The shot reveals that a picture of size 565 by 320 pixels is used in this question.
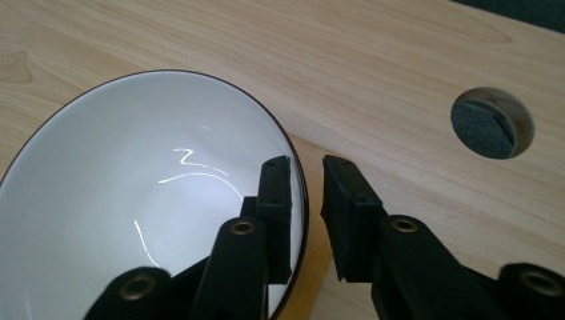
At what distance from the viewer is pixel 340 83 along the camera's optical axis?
194 millimetres

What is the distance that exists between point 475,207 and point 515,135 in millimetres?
62

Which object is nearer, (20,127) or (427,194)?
(427,194)

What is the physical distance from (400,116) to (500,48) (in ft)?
0.298

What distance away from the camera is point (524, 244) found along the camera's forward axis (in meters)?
0.158

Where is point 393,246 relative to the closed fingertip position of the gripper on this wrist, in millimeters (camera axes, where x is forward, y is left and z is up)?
(-50, -15, -12)

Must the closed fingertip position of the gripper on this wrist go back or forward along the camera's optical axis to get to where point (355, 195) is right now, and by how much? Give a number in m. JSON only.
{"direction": "back", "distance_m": 0.035}

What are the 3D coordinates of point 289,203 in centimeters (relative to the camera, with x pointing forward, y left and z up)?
(7.7, -0.2, -1.2)

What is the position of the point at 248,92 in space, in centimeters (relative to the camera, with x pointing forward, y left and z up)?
(19.4, 2.2, 4.5)

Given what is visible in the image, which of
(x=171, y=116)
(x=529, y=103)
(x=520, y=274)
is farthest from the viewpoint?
(x=529, y=103)

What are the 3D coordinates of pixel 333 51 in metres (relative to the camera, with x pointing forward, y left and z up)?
(0.202, -0.036, 0.076)

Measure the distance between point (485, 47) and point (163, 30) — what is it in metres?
0.230

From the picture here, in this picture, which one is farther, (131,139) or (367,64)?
(367,64)

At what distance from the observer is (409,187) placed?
0.170 metres

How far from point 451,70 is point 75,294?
0.255 m

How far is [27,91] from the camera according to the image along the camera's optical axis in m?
0.201

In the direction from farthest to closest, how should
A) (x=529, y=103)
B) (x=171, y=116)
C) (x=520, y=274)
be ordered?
(x=529, y=103), (x=171, y=116), (x=520, y=274)

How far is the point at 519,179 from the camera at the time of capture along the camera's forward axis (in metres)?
0.169

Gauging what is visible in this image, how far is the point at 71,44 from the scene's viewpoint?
213 millimetres

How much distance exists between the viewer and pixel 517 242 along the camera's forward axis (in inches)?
6.22

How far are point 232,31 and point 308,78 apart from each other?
68 millimetres

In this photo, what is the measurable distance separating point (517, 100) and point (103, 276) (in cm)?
27.0

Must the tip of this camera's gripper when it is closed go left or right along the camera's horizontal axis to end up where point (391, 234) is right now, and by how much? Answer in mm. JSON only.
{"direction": "right", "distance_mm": 16}

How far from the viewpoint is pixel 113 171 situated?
0.165 meters

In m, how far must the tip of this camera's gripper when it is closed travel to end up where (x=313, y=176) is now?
0.060

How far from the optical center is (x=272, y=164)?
99 mm

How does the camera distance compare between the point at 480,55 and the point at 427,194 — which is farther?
the point at 480,55
